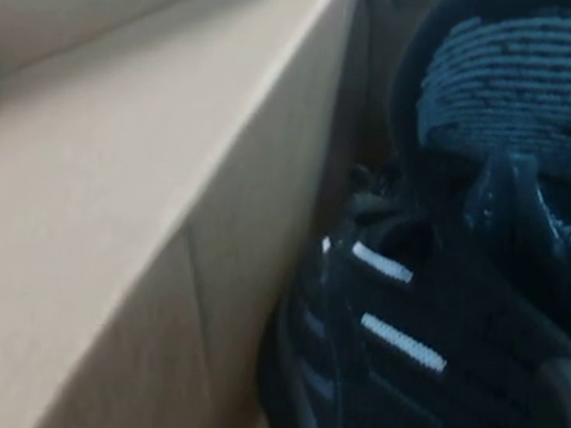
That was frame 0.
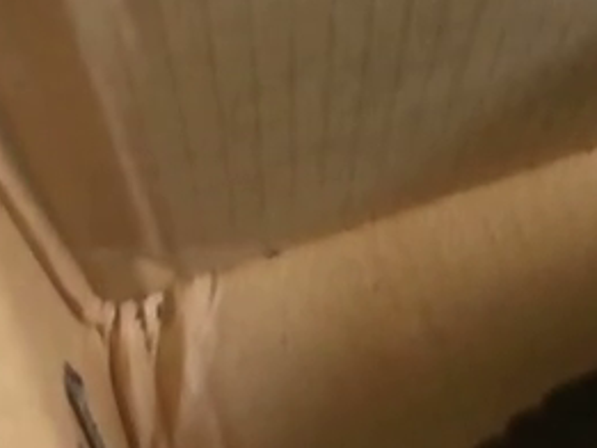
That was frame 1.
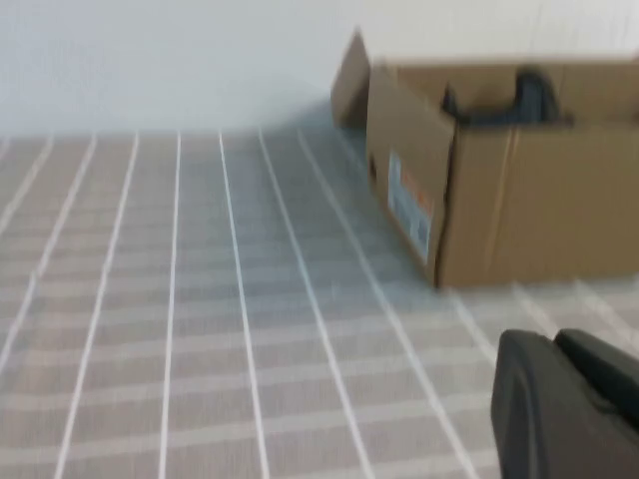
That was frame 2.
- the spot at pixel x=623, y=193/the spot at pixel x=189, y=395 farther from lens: the spot at pixel x=623, y=193
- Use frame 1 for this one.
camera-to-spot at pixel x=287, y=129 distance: 17.2 centimeters
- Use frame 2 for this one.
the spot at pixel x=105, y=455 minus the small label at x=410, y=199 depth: -15.8 centimeters
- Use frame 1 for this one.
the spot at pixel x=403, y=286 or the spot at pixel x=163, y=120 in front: the spot at pixel x=163, y=120
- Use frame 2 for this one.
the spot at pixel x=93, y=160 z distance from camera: 65.7 centimeters
